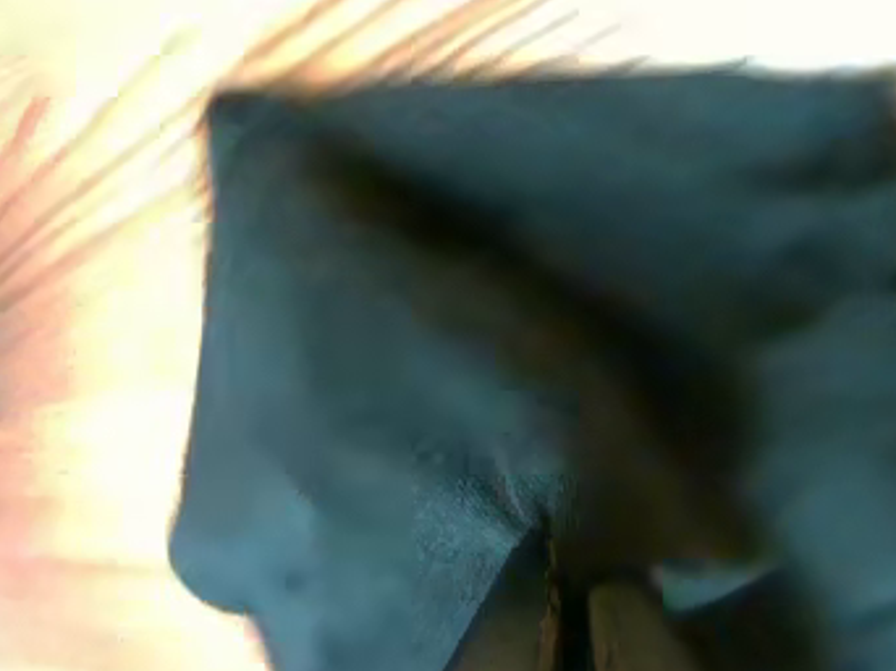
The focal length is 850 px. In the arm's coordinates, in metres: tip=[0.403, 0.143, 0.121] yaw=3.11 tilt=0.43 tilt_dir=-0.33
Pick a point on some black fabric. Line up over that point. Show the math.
Black fabric: pixel (582, 323)
Going straight down, the gripper lands at: (775, 287)
Offset right in the image ~ -0.045 m
Offset up in the image ~ -0.013 m
Image right, in the arm's axes = (cos(yaw), sin(yaw)) = (cos(3.11), sin(3.11)) = (-1.000, 0.032)
Image up, in the arm's axes = (-sin(yaw), cos(yaw)) = (-0.032, -1.000)
Move = offset right * image right + offset up * image up = -0.045 * (-1.000, 0.032) + (-0.013) * (-0.032, -1.000) = (0.045, 0.012) m
Goal = tip + move = (0.403, 0.143) + (0.045, 0.012) = (0.448, 0.155) m
Distance to move = sqrt(0.045**2 + 0.012**2) = 0.047 m
Lined up to begin with (within 0.02 m)? 0.047 >= 0.02, so no
